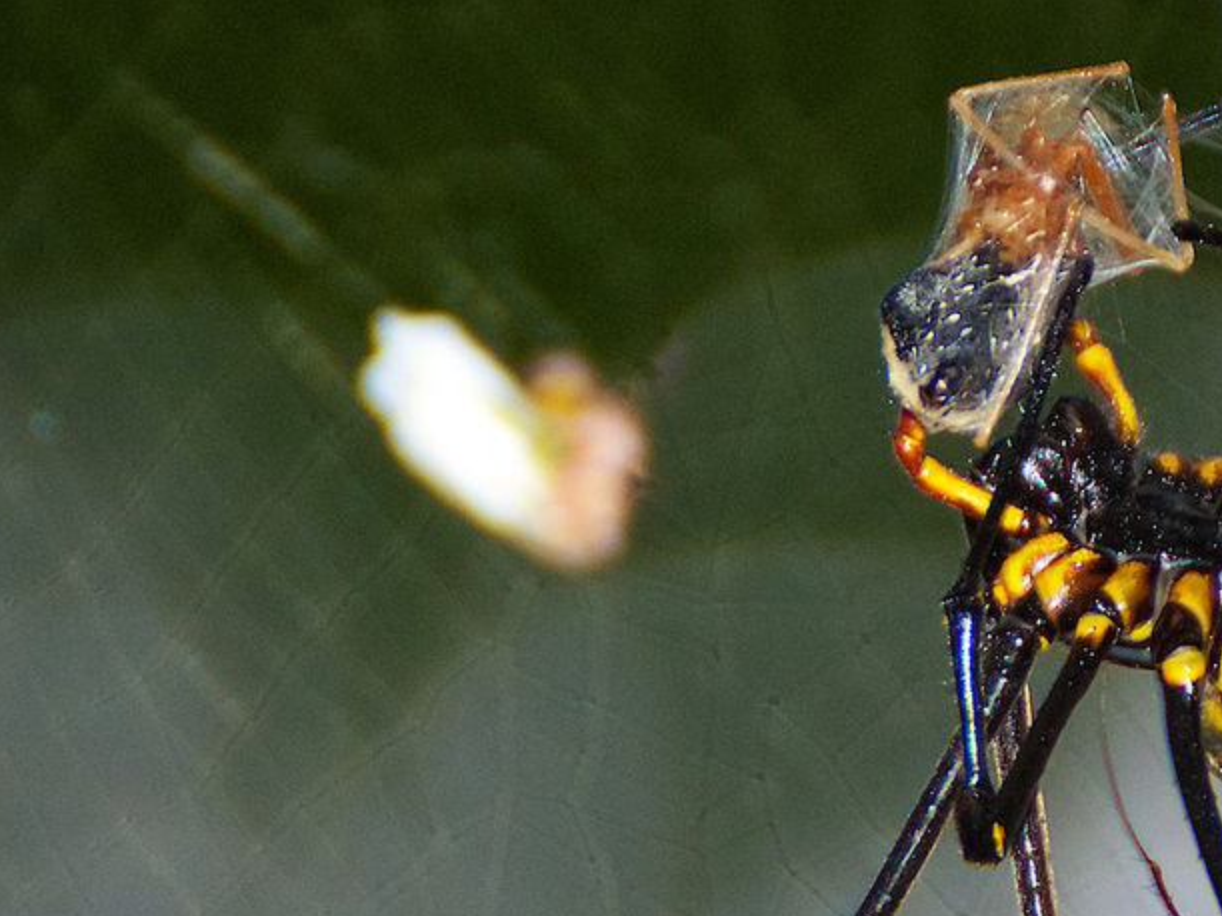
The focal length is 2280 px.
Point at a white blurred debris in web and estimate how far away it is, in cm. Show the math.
Position in the image: (507, 439)
Endpoints: (375, 347), (625, 519)
Span in the image = √((625 - 375)² + (519 - 347)²) = 303 px
Real span ≈ 1.4 cm
Distance = focal length × real span / span in the image = 2280 × 1.4 / 303 = 10.5 cm
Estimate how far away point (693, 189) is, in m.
0.104
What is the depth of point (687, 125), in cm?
10.3
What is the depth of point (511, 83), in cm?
10.1
